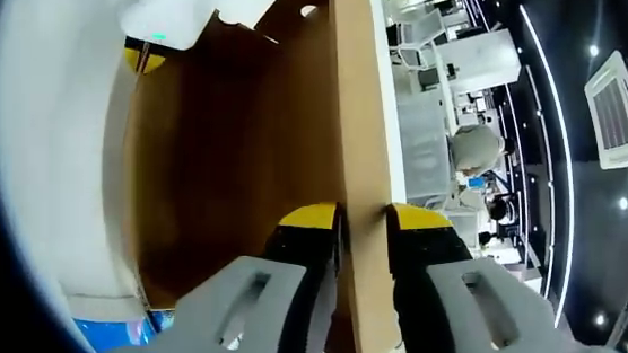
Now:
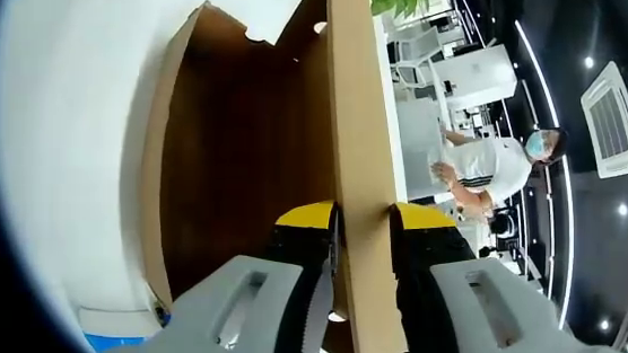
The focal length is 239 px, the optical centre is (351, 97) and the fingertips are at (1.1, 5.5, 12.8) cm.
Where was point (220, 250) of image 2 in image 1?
[203, 242]
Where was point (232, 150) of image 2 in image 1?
[210, 136]
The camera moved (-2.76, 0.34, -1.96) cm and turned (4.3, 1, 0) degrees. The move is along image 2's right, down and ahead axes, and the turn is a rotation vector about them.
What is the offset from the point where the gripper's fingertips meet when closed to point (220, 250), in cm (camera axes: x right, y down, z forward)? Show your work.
Match in image 1: (203, 242)
Lens distortion: too large to triangulate
Estimated depth ≈ 20.9 cm
Right of the camera ≈ -15.6 cm
Down from the camera ≈ 18.3 cm
Offset = (right, down, depth) - fingertips = (-15.6, 18.3, 20.9) - (1.1, 5.5, 12.8) = (-16.7, 12.8, 8.1) cm
Between the fingers? no
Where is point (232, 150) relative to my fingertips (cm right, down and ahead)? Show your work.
Match in image 1: (210, 136)
Lens distortion: too large to triangulate
Estimated depth ≈ 27.2 cm
Right of the camera ≈ -15.2 cm
Down from the camera ≈ 6.8 cm
Offset = (right, down, depth) - fingertips = (-15.2, 6.8, 27.2) - (1.1, 5.5, 12.8) = (-16.3, 1.3, 14.4) cm
Between the fingers? no
